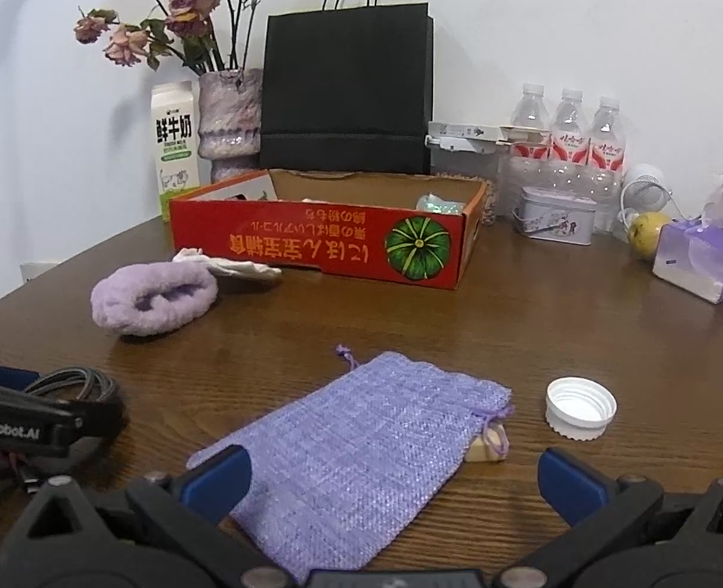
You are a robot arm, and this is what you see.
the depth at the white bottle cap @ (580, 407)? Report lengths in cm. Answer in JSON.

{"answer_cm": 20.9}

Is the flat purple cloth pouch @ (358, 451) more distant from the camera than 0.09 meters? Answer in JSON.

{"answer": true}

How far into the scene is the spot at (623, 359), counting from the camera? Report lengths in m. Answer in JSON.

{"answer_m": 0.282}

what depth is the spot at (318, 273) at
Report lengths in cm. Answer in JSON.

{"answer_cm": 43.1}

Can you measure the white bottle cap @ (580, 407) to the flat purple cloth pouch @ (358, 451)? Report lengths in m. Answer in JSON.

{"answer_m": 0.120}

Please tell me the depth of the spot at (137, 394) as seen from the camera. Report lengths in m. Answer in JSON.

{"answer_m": 0.249}

